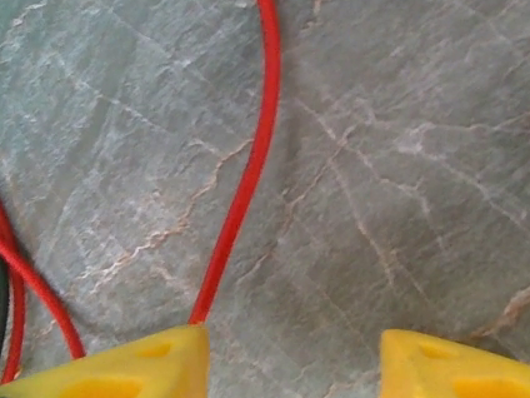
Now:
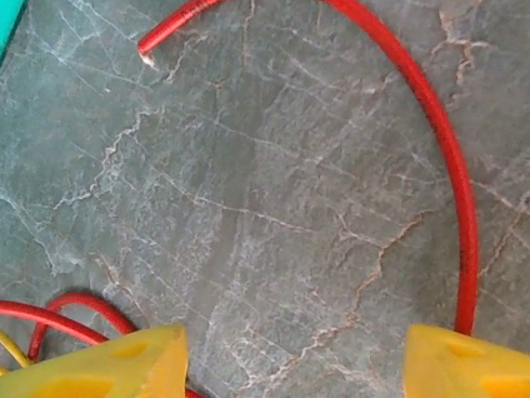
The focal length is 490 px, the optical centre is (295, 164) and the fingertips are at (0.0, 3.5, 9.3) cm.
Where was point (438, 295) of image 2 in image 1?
[257, 215]
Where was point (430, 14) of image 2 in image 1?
out of view
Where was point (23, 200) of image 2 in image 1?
out of view
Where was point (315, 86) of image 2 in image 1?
out of view
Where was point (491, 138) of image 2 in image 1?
[331, 69]
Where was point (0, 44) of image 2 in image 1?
out of view
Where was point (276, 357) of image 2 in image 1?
[113, 252]
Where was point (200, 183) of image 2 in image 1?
[85, 68]
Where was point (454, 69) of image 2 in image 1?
out of view
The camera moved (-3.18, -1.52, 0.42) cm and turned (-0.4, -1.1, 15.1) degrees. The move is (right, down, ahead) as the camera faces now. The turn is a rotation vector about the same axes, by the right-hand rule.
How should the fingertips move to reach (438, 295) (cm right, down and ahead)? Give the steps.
Same point in image 1: (257, 215)
Lens distortion: small
Without the rotation = (257, 215) rotated by (0.4, 1.1, -15.1) degrees = (280, 218)
Disparity in x = 280 - 438 = -158 px
Pixels from centre = 280 - 295 = -15 px
Depth = (focal length × move right - pixels from centre × move ahead) / disparity = (490 × (-3.18) - (-15) × 0.42) / (-158) = (-1558.2 - (-6.3)) / (-158) = -1551.9 / (-158) = 9.8 cm
Right of the camera = (x - centre x) × depth / focal length = (438 - 295) × 9.8 / 490 = 2.9 cm
Down from the camera = (y - centre y) × depth / focal length = (295 - 164) × 9.8 / 490 = 2.6 cm
From the fingertips = (right, down, depth) - fingertips = (2.9, 2.6, 9.8) - (0.0, 3.5, 9.3) = (2.9, -0.9, 0.5) cm
Between the fingers? maybe
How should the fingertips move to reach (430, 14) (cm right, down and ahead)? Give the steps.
Same point in image 1: out of view, so can't triangulate
Depth by eye ≈ 8.7 cm
Right of the camera = (x - centre x) × depth / focal length = (430 - 295) × 8.7 / 490 = 2.4 cm
Down from the camera = (y - centre y) × depth / focal length = (14 - 164) × 8.7 / 490 = -2.7 cm
From the fingertips = (right, down, depth) - fingertips = (2.4, -2.7, 8.7) - (0.0, 3.5, 9.3) = (2.4, -6.2, -0.6) cm
Between the fingers? no
